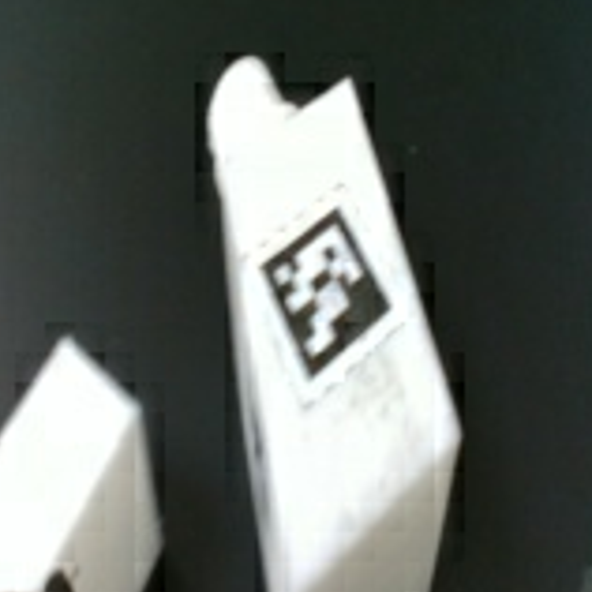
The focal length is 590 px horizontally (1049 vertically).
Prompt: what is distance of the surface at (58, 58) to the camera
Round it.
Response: Roughly 21 centimeters.

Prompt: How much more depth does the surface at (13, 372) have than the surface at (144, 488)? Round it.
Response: Roughly 3 centimeters.

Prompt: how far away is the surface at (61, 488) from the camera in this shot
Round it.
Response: Roughly 11 centimeters.

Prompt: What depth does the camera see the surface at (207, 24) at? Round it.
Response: Roughly 22 centimeters.

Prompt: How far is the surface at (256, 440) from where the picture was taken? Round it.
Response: Roughly 12 centimeters.

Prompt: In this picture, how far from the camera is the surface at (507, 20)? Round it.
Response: Roughly 22 centimeters.

